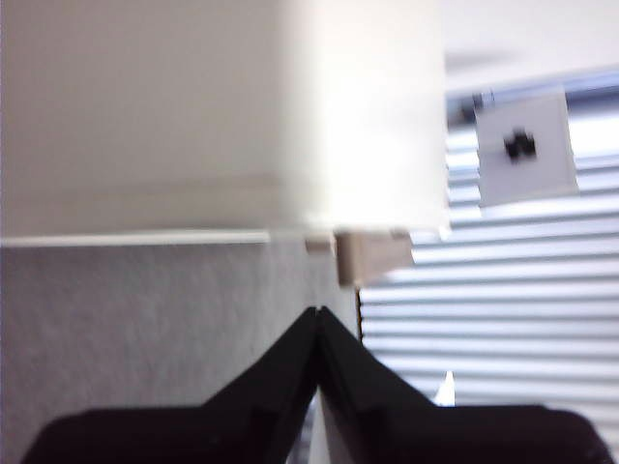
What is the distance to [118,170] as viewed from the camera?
0.420 ft

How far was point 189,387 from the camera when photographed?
371mm

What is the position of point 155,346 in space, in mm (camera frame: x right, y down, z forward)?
(-123, 87, 336)

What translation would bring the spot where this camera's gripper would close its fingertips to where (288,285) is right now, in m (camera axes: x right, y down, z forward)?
(-0.037, 0.038, 0.436)

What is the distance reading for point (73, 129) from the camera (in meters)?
0.134

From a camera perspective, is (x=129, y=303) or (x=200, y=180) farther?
(x=129, y=303)

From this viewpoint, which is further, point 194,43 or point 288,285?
point 288,285

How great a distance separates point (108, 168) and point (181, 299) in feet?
0.828

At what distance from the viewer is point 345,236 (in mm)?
189

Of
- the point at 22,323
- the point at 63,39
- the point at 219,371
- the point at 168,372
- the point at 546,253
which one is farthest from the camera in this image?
the point at 546,253

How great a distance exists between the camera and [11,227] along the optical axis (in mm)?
143

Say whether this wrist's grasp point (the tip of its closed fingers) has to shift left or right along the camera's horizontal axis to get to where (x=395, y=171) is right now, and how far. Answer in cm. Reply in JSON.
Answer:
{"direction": "right", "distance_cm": 2.8}

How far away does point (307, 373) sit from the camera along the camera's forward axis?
0.334ft

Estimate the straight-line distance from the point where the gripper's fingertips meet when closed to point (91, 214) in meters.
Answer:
0.077

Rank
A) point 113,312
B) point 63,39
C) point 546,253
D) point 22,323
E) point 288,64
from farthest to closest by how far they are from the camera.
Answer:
point 546,253, point 113,312, point 22,323, point 63,39, point 288,64

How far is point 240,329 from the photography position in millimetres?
449

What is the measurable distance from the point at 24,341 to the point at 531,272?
93.2 centimetres

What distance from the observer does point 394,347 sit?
3.568ft

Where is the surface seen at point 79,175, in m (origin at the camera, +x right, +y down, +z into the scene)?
(-0.071, -0.017, 0.133)

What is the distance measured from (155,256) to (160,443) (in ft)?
1.003

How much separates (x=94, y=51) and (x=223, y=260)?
0.307 meters

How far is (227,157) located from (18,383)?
211 millimetres

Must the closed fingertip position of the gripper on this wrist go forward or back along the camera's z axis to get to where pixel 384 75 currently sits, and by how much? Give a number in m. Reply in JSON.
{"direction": "forward", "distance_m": 0.025}

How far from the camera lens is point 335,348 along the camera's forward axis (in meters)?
0.102

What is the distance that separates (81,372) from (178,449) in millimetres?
266

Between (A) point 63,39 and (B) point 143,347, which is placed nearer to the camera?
(A) point 63,39

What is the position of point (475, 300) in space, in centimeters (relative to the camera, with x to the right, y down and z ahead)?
(35.7, 15.2, 99.2)
